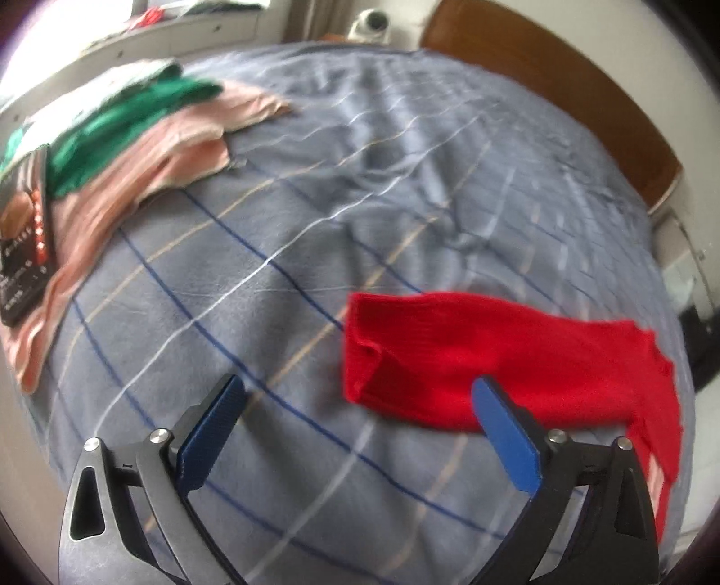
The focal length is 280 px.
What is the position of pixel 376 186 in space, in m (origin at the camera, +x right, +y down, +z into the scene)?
(0.015, -0.088, 0.205)

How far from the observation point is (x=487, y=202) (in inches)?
9.84

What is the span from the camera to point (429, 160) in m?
0.238

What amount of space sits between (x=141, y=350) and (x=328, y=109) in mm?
295

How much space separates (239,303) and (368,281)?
7.0 cm

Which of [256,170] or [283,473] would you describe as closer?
[283,473]

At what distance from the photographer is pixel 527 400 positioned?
140mm

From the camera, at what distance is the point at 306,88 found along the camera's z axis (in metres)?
0.282

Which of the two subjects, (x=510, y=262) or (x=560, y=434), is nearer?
(x=560, y=434)

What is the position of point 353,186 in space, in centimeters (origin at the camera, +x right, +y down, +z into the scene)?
(-0.3, -8.4, 19.7)

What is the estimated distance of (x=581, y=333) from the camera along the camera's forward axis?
0.634ft

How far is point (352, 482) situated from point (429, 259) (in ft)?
0.449

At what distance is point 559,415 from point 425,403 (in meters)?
0.101

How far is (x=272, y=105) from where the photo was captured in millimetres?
221

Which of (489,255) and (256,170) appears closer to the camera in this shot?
(256,170)

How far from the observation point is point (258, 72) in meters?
0.285

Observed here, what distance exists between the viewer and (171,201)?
14.0 centimetres

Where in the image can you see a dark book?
(23, 239)
